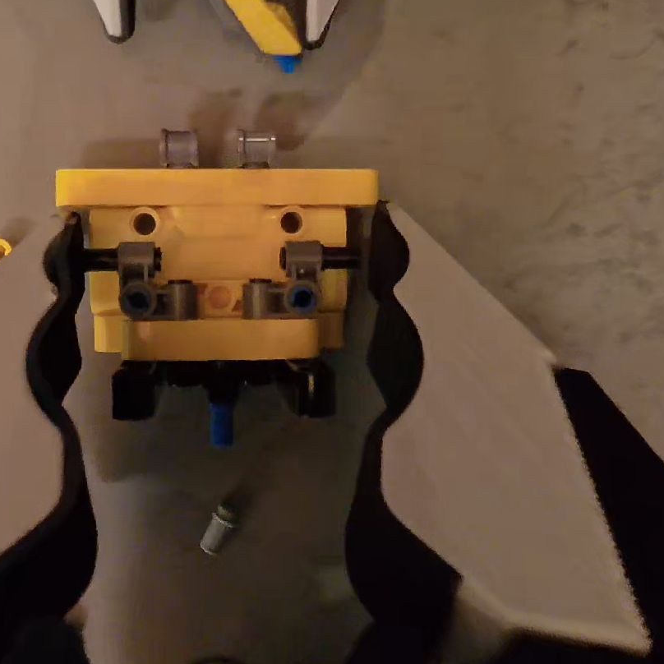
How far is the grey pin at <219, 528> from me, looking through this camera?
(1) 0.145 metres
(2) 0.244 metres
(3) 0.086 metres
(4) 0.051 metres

1

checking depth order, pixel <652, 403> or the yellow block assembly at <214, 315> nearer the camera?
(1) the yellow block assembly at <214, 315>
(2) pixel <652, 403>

1

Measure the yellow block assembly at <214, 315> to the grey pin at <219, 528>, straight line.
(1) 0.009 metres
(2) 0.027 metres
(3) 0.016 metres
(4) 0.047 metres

4

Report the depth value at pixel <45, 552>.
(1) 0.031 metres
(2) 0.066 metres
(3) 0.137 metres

2

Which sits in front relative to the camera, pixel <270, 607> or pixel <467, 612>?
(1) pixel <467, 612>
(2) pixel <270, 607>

1

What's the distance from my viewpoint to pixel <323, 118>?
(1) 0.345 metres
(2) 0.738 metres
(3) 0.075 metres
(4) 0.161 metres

4

